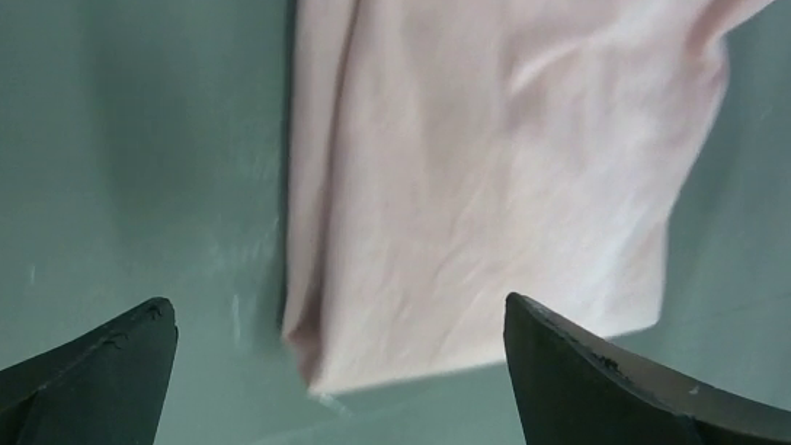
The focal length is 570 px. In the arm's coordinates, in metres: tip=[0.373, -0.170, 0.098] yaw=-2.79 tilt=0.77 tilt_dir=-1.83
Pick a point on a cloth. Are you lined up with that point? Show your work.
Cloth: at (511, 54)
Where the gripper would land if it went straight down: (236, 240)
Offset right in the picture ≈ 0.099 m
Offset up in the picture ≈ 0.068 m
Picture right, in the arm's axes = (cos(yaw), sin(yaw)) = (cos(-2.79), sin(-2.79)) = (-0.939, -0.344)
Picture up, in the arm's axes = (-sin(yaw), cos(yaw)) = (0.344, -0.939)
Move = offset right × picture right + offset up × picture up = 0.099 × (-0.939, -0.344) + 0.068 × (0.344, -0.939) = (-0.070, -0.098) m
Target = tip + move = (0.373, -0.170) + (-0.070, -0.098) = (0.303, -0.268) m
Distance to move = √((-0.070)² + (-0.098)²) = 0.120 m
Lined up (within 0.02 m)? 0.120 ≥ 0.02, so no
